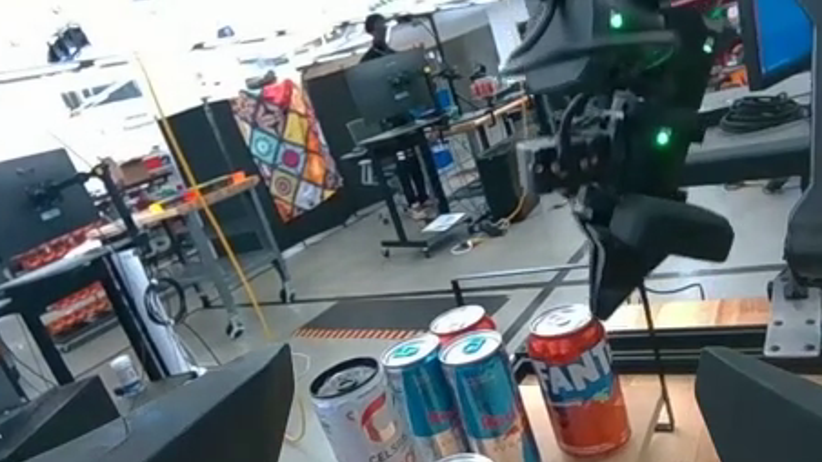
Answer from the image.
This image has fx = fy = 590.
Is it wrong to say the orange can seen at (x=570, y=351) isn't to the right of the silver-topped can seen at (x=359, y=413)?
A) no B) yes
B) yes
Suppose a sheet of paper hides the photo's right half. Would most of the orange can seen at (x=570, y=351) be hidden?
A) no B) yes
B) yes
